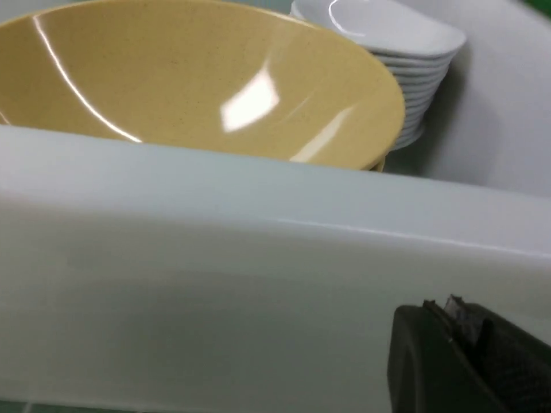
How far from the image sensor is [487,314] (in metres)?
0.111

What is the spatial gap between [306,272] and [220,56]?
0.786 feet

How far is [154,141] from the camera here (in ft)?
1.025

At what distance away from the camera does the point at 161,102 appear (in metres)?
0.321

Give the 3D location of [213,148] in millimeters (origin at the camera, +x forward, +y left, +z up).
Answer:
(314, 38, 35)

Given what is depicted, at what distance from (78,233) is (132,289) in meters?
0.023

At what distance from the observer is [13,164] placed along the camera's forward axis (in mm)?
113

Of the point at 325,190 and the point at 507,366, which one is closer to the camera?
the point at 507,366

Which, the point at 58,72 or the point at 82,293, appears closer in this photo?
the point at 82,293

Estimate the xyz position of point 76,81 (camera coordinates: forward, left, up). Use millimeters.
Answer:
(296, 115, 73)

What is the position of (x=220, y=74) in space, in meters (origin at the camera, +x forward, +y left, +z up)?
(0.332, 0.036, 0.084)

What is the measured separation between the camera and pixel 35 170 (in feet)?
0.372

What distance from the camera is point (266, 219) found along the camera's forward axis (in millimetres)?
120

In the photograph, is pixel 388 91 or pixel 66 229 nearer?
pixel 66 229

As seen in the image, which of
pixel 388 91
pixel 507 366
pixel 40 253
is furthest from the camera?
pixel 388 91

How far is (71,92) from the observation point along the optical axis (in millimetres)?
293

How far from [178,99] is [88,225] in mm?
225

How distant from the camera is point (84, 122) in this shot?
0.295 metres

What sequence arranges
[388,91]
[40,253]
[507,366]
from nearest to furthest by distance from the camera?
[507,366] → [40,253] → [388,91]

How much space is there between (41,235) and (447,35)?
1.248 feet

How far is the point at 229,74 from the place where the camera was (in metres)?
0.332

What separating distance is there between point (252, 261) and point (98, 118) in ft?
0.706

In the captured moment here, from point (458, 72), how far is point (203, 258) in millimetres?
368
